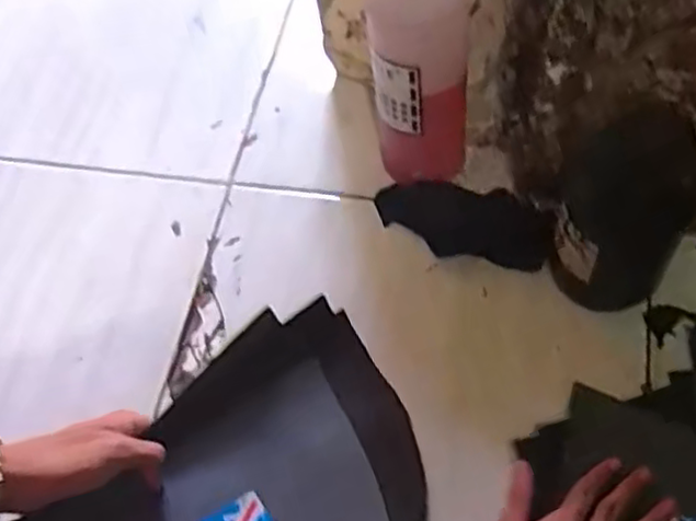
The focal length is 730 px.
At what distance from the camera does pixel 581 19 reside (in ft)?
1.623

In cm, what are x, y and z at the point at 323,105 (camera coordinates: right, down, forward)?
(-2.2, -15.7, 77.0)

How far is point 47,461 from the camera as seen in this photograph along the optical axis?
50.5 centimetres

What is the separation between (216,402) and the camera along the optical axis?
578 millimetres

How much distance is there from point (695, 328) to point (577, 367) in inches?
4.33

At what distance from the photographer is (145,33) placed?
87.5 centimetres

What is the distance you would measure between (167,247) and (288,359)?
0.617 feet

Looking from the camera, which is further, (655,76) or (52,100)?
(52,100)

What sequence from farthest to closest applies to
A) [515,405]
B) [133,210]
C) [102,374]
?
[133,210], [102,374], [515,405]

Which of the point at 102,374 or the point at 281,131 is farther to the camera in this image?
the point at 281,131

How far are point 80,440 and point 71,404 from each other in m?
0.120

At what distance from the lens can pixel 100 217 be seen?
737 mm

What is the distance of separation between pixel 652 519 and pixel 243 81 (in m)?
0.582

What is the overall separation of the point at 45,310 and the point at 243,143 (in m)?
0.244

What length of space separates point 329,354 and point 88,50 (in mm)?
518

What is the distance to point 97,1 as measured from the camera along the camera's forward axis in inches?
36.08

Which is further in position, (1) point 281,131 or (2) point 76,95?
(2) point 76,95

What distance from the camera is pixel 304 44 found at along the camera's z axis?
81.7cm

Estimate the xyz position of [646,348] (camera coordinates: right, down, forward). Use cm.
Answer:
(25.1, 7.4, 59.4)

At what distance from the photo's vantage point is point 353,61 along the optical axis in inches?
29.31

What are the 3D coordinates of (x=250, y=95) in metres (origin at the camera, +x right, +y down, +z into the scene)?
(-0.099, -0.170, 0.791)

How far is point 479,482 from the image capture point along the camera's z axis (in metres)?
0.552

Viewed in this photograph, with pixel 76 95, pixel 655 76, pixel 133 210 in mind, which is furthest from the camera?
pixel 76 95
